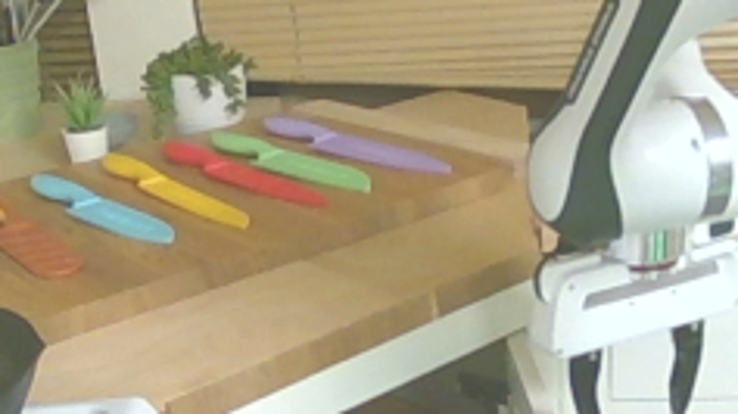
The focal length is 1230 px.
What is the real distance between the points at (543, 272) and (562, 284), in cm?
1.8
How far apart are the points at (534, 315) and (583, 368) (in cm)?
6.7
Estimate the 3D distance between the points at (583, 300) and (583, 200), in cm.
17.3
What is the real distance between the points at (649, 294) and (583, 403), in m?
0.114
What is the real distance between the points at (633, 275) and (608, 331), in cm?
5.1
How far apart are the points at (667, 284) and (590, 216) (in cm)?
21.0
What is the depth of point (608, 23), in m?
0.800
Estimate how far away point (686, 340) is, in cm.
108.3
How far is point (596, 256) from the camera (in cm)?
101.4
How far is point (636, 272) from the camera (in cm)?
101.5
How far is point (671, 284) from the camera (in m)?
1.043
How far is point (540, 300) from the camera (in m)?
1.014
